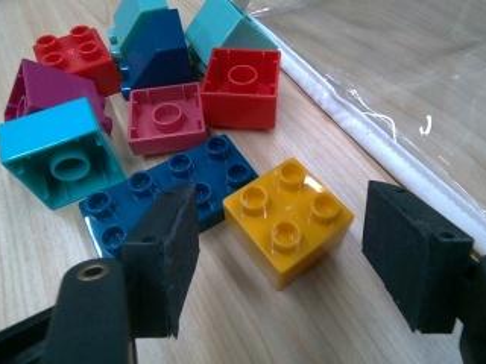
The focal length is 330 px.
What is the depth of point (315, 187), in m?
0.113
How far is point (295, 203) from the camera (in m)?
0.110
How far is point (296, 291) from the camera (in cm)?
11.3
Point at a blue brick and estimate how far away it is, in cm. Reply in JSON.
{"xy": [155, 67], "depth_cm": 14.4}
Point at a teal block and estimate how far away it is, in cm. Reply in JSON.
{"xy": [56, 155], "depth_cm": 11.8}
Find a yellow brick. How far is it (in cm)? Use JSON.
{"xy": [289, 219], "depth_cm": 10.6}
